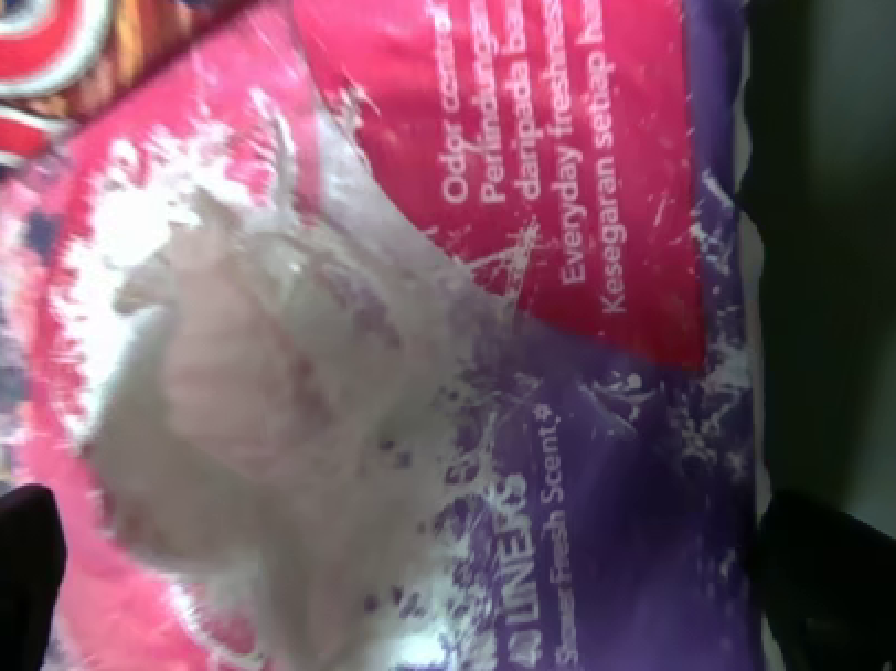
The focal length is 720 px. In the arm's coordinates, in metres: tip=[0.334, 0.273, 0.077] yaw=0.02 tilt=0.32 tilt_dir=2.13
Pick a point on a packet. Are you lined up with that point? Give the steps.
Packet: at (352, 354)
Where the gripper would land: (396, 526)
Offset right in the image ≈ -0.007 m
Offset up in the image ≈ 0.022 m
Image right, in the arm's axes = (cos(yaw), sin(yaw)) = (cos(0.02), sin(0.02)) = (1.000, 0.020)
Image up, in the arm's axes = (-sin(yaw), cos(yaw)) = (-0.020, 1.000)
Move = offset right × image right + offset up × image up = -0.007 × (1.000, 0.020) + 0.022 × (-0.020, 1.000) = (-0.007, 0.022) m
Goal = tip + move = (0.334, 0.273) + (-0.007, 0.022) = (0.327, 0.295) m
Distance to move = √((-0.007)² + 0.022²) = 0.023 m
Lined up (within 0.02 m)? 0.023 ≥ 0.02, so no
